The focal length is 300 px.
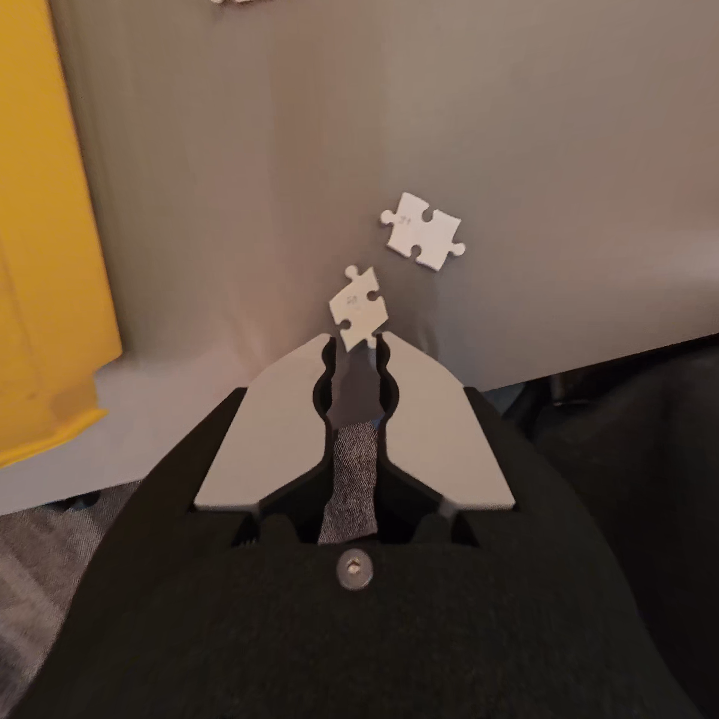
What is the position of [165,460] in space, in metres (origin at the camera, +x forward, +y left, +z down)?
(0.071, 0.046, 0.024)

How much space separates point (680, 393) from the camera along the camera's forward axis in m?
0.17

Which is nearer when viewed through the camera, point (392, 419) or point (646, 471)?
point (392, 419)

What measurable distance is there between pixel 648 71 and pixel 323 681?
0.23 metres

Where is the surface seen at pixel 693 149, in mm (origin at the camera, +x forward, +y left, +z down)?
(141, -157, -99)

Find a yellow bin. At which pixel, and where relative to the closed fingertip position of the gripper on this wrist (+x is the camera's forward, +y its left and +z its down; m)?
[42, 233], offset (-0.038, 0.109, -0.034)

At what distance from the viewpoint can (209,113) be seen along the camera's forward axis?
0.12 meters

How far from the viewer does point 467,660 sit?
4.0cm

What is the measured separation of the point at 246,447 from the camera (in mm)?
75

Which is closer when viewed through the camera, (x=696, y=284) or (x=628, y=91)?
(x=628, y=91)

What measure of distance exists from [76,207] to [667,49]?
0.26 metres

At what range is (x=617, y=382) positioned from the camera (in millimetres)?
188

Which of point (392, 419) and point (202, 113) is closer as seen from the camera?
point (392, 419)

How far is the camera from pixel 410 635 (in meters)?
0.04

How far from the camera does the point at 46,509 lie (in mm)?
945

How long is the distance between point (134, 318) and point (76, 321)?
0.03 m

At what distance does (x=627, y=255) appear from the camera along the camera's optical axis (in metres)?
0.15

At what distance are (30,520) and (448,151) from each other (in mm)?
1483

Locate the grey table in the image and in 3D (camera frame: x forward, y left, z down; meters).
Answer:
(505, 136), at (0.135, -0.066, -0.100)
